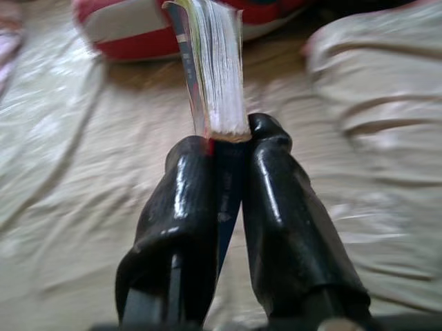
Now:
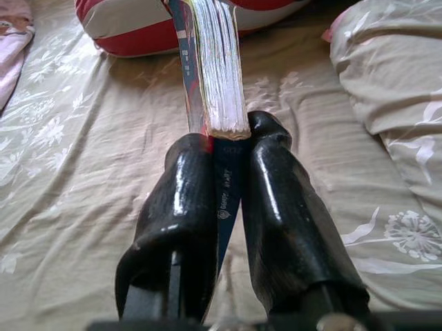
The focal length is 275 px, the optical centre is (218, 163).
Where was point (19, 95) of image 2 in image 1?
[11, 93]
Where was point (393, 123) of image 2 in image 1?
[361, 121]
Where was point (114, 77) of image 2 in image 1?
[110, 79]
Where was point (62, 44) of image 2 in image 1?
[54, 47]
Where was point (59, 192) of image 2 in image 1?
[57, 182]
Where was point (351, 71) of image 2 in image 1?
[324, 79]
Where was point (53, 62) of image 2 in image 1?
[46, 63]
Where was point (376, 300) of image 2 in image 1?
hidden
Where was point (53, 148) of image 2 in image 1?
[48, 143]
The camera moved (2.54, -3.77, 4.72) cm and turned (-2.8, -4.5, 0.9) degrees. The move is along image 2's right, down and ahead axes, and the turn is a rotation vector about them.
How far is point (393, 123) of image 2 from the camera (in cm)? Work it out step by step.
Same point in image 1: (361, 121)
Lens distortion: small
Without the rotation = (361, 121) rotated by (2.8, 4.5, -0.9) degrees = (390, 102)
Shift in y = 102 − 123 = -21 px
Pixels from centre = 102 − 163 = -61 px
Depth = (focal length × move down − pixels from centre × move ahead) / shift = (275 × (-3.77) − (-61) × 4.72) / (-21) = (-1036.75 − (-287.92)) / (-21) = -748.83 / (-21) = 35.7 cm
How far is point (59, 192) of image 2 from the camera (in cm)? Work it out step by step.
Same point in image 1: (57, 182)
Lens distortion: small
Without the rotation = (57, 182) rotated by (2.8, 4.5, -0.9) degrees = (85, 170)
Shift in x = 85 − 59 = 26 px
Pixels from centre = 85 − 218 = -133 px
Depth = (focal length × move right − pixels from centre × move ahead) / shift = (275 × 2.54 − (-133) × 4.72) / 26 = (698.5 − (-627.76)) / 26 = 1326.26 / 26 = 51.0 cm
